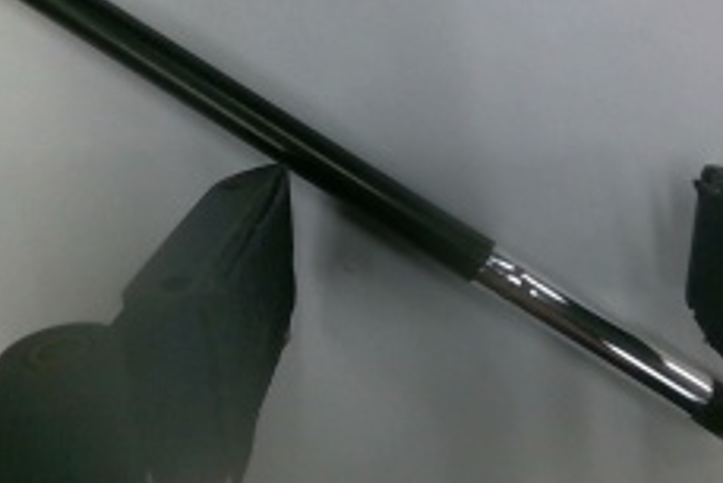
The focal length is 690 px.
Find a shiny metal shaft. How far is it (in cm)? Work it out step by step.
Position in the image: (651, 367)
Edge pixels: (484, 262), (708, 399)
Apparent span = sqrt((708 - 484)^2 + (399 - 262)^2) = 263 px
Physical span: about 4.2 cm
Distance from the camera = focal length * physical span / apparent span = 690 * 4.2 / 263 = 11.0 cm
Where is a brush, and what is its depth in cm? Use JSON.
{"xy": [468, 254], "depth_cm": 10.7}
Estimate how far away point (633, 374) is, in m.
0.11
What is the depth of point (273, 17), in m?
0.11
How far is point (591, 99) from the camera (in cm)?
10.8
